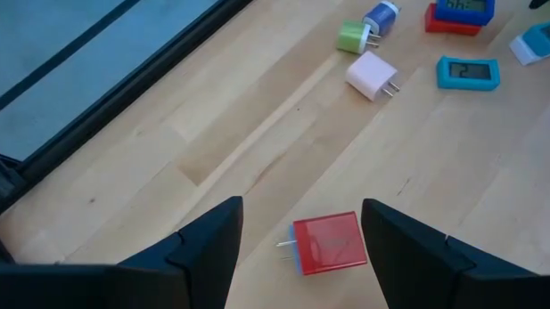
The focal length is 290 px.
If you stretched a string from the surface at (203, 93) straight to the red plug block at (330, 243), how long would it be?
It's about 24 cm.
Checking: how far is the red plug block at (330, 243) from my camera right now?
24 cm from the camera.
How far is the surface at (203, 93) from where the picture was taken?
Its depth is about 37 cm.
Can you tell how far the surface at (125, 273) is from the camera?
About 4 cm from the camera.
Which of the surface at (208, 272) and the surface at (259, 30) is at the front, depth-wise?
It looks like the surface at (208, 272) is nearer.
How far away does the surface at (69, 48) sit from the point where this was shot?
152 cm or so.
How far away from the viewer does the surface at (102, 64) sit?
Somewhere near 147 cm.
